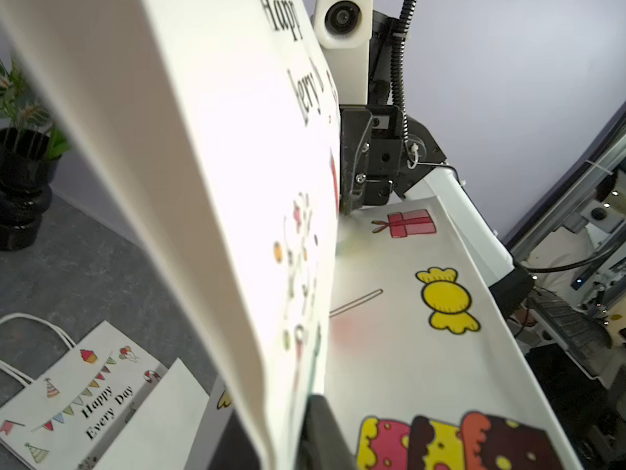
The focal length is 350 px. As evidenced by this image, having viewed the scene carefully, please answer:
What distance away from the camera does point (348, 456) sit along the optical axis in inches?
3.02

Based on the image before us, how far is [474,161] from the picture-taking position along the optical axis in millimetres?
729

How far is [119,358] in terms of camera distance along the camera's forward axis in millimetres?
547

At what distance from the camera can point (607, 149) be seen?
694 mm

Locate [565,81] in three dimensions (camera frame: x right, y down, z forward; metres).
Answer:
(0.443, -0.258, 0.674)

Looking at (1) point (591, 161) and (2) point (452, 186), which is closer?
(2) point (452, 186)

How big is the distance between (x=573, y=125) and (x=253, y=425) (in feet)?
2.710

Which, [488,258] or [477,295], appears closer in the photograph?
[477,295]

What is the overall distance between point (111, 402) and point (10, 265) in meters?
0.283

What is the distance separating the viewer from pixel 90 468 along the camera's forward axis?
1.389 ft

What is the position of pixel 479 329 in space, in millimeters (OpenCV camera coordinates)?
(61, 33, 144)

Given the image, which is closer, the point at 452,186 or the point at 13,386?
the point at 452,186

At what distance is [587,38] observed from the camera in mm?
648

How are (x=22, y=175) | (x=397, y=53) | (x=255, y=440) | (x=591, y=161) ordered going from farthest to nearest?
(x=591, y=161)
(x=22, y=175)
(x=397, y=53)
(x=255, y=440)

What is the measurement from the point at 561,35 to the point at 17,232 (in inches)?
38.74

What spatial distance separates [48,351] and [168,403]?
0.190 meters

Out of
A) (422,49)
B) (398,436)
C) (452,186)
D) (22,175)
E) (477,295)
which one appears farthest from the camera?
(422,49)

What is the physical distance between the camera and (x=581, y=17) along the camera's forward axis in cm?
63.6

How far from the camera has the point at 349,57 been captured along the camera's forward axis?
0.715 feet

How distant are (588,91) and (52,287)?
991mm

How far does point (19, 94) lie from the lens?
470mm

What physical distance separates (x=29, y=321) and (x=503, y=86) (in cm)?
87.7

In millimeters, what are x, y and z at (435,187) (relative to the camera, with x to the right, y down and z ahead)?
(117, -45, 362)
